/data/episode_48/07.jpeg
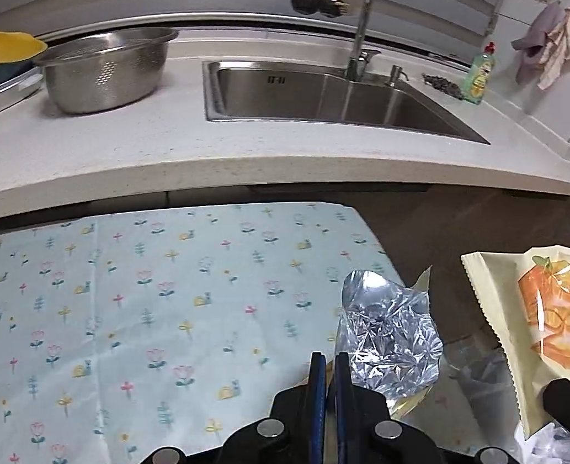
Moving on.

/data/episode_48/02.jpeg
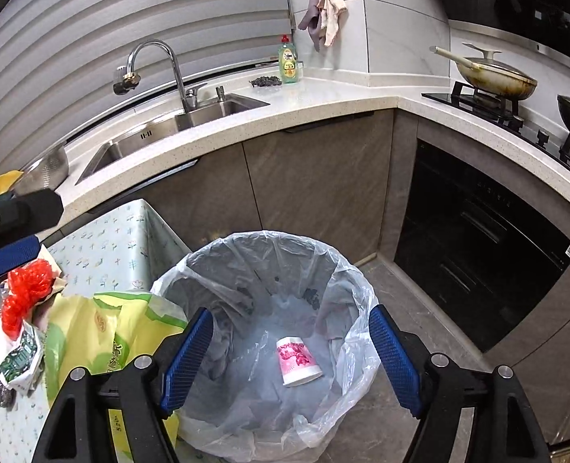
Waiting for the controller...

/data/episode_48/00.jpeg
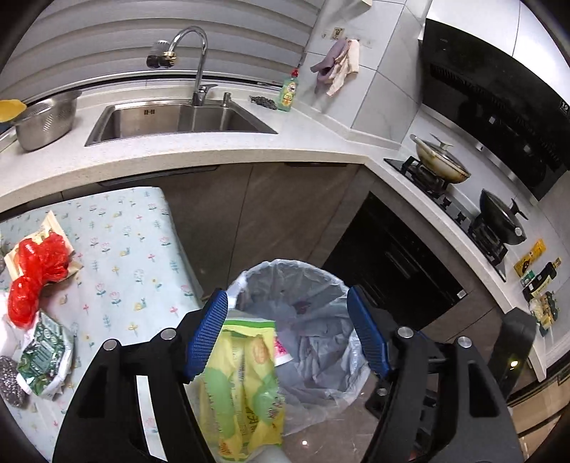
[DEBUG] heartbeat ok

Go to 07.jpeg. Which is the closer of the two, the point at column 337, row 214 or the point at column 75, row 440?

the point at column 75, row 440

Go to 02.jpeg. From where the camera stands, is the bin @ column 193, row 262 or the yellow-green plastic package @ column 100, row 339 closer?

the yellow-green plastic package

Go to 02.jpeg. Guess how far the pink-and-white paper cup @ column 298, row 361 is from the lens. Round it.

around 40 centimetres

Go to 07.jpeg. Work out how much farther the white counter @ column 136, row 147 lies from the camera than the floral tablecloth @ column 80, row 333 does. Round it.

around 13 centimetres

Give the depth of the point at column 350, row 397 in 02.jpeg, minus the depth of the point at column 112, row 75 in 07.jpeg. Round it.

-28 centimetres

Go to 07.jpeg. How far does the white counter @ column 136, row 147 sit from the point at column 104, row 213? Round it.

around 9 centimetres

